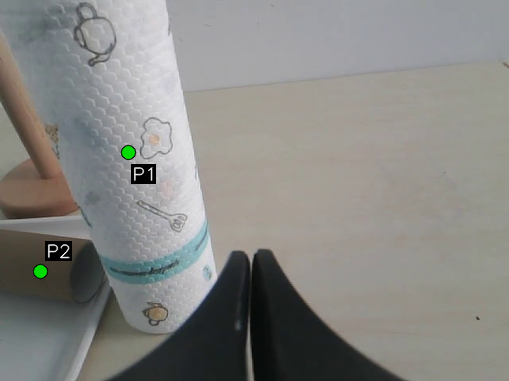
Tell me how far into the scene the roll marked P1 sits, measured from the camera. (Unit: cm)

21.2 cm from the camera.

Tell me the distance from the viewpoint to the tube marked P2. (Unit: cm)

Roughly 31.3 cm.

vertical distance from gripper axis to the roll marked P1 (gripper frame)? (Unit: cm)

0.9 cm up relative to the gripper axis.

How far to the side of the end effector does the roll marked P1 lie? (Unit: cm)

Just about 6.6 cm to the left.

